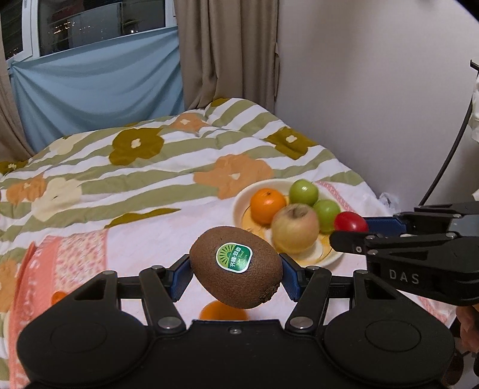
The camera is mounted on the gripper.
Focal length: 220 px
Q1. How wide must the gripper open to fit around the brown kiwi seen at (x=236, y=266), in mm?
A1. ~58 mm

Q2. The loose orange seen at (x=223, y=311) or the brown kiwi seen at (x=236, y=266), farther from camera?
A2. the loose orange

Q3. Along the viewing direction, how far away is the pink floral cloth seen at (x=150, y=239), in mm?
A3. ~346 mm

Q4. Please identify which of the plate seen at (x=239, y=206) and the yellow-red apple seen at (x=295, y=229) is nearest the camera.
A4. the yellow-red apple

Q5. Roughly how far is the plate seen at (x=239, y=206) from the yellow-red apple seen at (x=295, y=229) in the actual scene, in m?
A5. ~0.117 m

